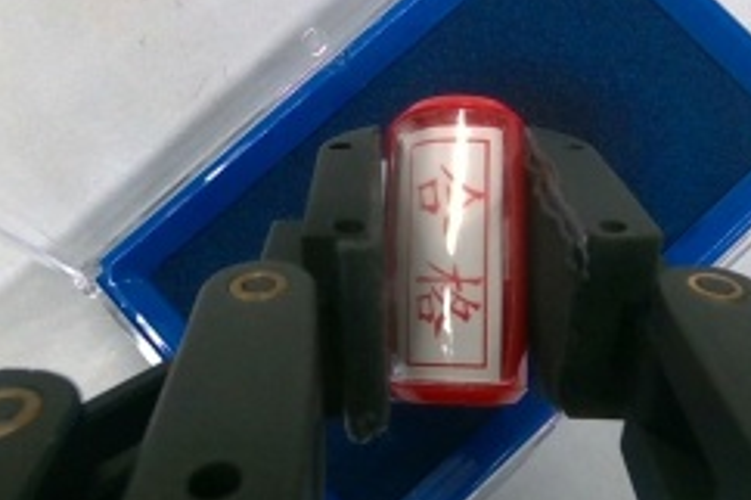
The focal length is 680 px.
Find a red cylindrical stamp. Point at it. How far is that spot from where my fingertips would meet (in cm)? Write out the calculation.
Where the fingertips would meet: at (433, 222), depth ~ 10.8 cm
Red cylindrical stamp: at (454, 141), depth ~ 10.4 cm
Forward = object depth - fingertip depth = 10.4 - 10.8 = -0.4 cm
Right of the fingertips ~ 0.3 cm
Down from the fingertips ~ -1.2 cm
Total distance = sqrt(forward**2 + right**2 + down**2) = sqrt((-0.4)**2 + 0.3**2 + (-1.2)**2) = 1.3 cm
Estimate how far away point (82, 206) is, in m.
0.153
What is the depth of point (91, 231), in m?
0.152
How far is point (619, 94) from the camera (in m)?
0.138
